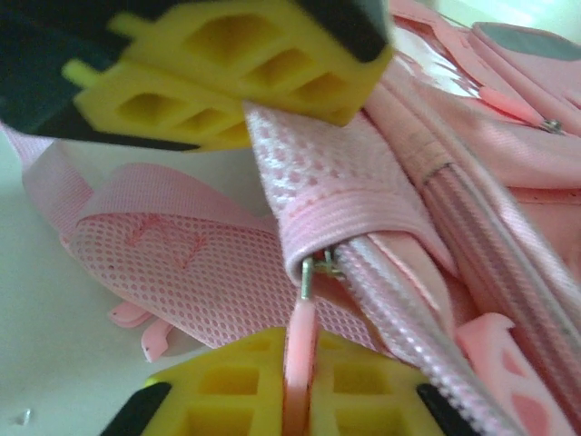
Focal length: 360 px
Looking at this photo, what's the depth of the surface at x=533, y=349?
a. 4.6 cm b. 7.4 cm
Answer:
b.
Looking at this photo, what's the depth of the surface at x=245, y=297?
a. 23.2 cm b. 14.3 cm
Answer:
b.
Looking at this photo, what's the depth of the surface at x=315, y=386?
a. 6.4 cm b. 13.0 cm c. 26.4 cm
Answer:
a.
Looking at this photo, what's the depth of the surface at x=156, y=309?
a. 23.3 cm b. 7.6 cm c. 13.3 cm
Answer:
c.
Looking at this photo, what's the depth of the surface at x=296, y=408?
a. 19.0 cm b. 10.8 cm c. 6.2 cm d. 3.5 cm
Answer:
c.
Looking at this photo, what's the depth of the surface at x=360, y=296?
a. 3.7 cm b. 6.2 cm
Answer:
b.
